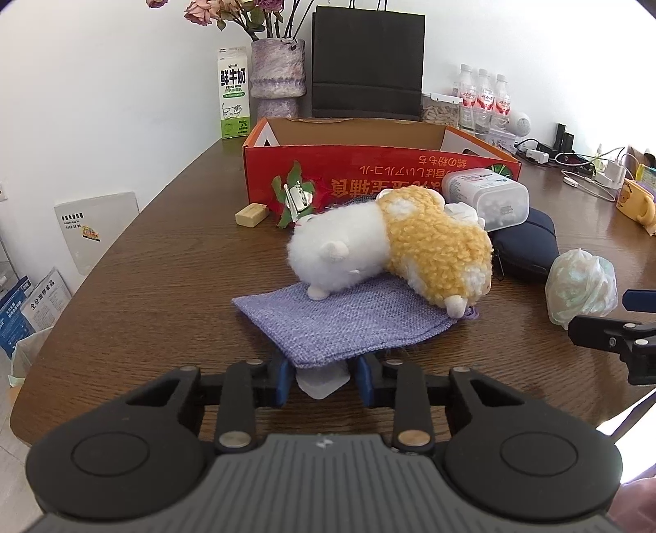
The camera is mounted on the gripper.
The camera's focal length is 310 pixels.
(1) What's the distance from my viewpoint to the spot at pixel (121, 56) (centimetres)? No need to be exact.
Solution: 56
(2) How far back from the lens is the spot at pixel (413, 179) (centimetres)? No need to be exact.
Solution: 32
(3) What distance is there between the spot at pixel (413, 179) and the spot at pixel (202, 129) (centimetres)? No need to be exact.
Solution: 69
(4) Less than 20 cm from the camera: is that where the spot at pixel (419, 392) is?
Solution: yes
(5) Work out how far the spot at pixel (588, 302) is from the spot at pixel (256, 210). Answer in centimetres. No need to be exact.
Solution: 31
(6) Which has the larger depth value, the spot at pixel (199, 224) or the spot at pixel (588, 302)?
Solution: spot at pixel (199, 224)
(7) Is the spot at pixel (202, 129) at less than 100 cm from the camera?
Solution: yes
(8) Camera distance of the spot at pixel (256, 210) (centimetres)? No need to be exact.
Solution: 30
